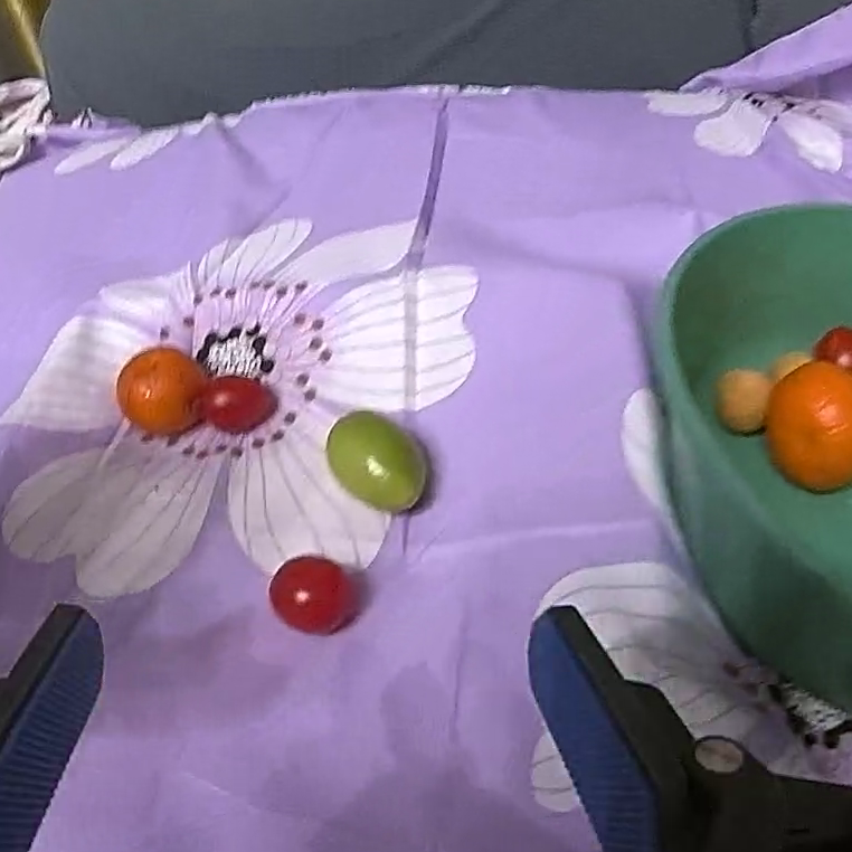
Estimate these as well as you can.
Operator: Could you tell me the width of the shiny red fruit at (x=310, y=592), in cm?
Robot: 2.9 centimeters.
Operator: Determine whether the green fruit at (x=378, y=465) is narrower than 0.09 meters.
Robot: Yes.
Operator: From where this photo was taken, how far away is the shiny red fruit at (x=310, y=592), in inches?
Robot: 8.6 inches.
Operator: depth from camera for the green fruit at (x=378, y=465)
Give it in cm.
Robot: 24.4 centimeters.
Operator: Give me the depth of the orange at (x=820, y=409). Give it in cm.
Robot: 19.1 centimeters.
